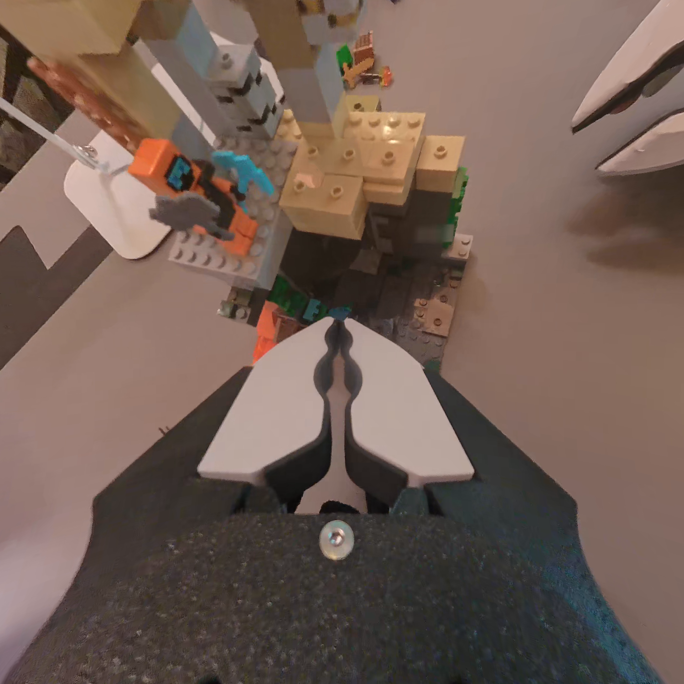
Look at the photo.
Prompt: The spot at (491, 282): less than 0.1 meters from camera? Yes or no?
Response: no

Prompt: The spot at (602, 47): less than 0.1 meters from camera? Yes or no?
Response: no

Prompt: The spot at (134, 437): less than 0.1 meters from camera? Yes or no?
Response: no

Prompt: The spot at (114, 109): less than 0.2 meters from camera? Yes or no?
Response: yes

